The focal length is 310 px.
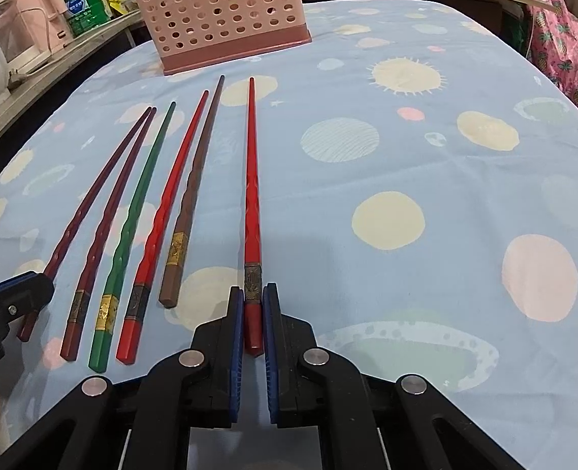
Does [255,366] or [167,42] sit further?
[167,42]

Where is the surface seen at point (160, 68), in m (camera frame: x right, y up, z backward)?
(-0.169, 0.224, -0.356)

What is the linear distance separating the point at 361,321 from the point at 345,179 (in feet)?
0.263

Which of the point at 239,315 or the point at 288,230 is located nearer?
the point at 239,315

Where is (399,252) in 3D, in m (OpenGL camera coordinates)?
(0.049, -0.008, -0.134)

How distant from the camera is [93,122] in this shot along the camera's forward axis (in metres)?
0.292

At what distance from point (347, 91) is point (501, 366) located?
211 mm

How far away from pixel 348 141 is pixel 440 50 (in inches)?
7.50

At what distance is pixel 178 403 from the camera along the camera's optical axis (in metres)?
0.061

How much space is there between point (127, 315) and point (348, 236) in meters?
0.111

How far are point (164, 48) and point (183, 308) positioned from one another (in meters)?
0.327

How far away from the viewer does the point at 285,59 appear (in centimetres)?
28.4

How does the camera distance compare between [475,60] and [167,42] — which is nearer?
[475,60]

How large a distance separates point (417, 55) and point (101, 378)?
1.095 ft

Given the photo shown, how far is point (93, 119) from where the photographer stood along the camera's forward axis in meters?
0.299

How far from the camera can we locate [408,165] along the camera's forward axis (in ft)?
0.542

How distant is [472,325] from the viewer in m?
0.107

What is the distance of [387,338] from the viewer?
11.2 cm

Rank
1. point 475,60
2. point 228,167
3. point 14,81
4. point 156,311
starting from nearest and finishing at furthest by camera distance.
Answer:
1. point 156,311
2. point 228,167
3. point 475,60
4. point 14,81

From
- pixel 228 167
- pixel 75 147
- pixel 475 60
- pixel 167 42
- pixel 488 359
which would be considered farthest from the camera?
pixel 167 42

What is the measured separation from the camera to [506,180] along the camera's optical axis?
14.6 cm

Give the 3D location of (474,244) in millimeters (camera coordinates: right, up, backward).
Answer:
(87, -5, -128)

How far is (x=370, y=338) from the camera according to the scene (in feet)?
0.374
